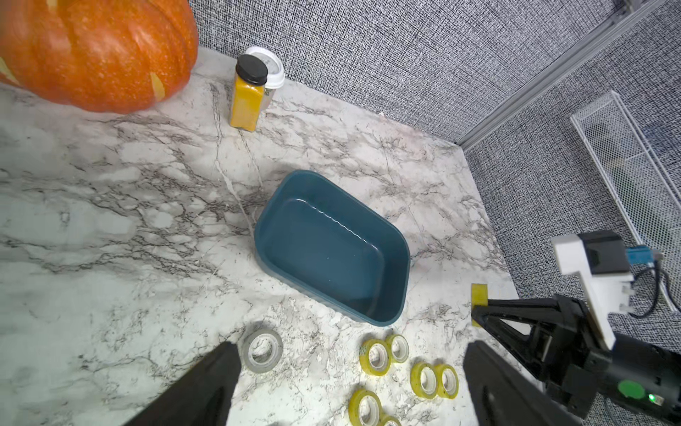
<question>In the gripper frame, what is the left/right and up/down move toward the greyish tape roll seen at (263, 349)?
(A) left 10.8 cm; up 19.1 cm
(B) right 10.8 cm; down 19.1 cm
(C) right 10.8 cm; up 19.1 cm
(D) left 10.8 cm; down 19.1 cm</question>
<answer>(D) left 10.8 cm; down 19.1 cm</answer>
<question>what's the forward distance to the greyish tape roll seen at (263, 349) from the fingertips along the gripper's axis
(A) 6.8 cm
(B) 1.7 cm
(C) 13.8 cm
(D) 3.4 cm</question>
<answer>(C) 13.8 cm</answer>
